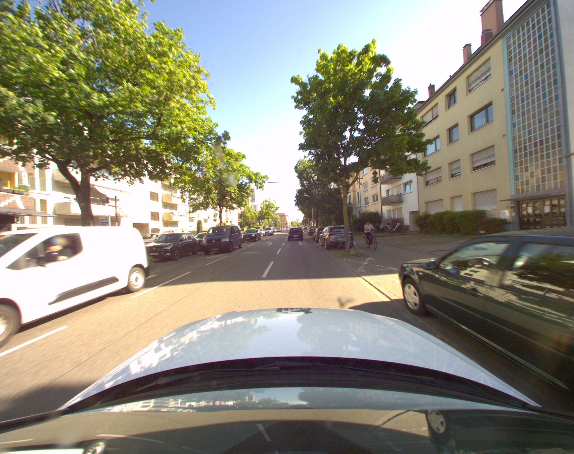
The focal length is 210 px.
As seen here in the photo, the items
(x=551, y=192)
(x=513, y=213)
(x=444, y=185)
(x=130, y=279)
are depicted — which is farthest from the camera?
(x=444, y=185)

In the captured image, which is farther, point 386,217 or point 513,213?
point 386,217

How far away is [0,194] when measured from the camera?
13.1 meters

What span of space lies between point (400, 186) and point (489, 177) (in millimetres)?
12237

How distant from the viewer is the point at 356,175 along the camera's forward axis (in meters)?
11.4

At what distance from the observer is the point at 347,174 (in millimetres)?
11984

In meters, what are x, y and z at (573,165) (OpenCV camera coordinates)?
(13.05, -2.75, 9.91)

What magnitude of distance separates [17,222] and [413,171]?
82.6 feet

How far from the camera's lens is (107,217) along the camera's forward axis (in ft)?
71.4

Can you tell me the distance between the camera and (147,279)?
6.17 m

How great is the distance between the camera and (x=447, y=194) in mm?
17908

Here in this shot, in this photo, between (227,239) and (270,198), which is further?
(270,198)

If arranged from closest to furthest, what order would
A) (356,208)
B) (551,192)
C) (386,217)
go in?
(551,192), (386,217), (356,208)

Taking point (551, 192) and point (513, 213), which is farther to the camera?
point (513, 213)

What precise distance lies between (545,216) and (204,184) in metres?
22.6

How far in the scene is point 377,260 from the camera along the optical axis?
890 centimetres

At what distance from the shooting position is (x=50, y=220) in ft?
56.2

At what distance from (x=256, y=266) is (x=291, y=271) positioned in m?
1.80

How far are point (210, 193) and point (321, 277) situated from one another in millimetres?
17258

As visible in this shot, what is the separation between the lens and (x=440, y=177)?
62.8 ft

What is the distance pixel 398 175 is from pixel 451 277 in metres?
8.18

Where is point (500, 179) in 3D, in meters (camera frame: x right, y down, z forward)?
(12.95, -2.83, 13.27)

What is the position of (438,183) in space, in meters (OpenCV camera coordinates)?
(12.98, -3.67, 18.93)
